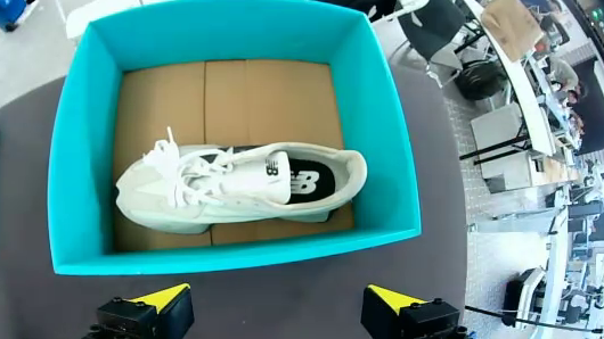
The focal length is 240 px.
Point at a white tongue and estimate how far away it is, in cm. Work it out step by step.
Pixel: (264, 178)
Opposite edges: (217, 178), (290, 178)
Apparent size = 290 - 217 = 73 px
True size ≈ 7.1 cm
Distance from the camera = focal length * true size / apparent size = 240 * 7.1 / 73 = 23.3 cm
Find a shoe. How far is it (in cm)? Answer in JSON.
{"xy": [184, 189], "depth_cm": 22.2}
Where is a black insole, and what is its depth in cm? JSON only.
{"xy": [312, 179], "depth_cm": 26.9}
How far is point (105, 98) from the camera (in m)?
0.25
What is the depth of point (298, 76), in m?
0.35
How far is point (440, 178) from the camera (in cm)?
40.9
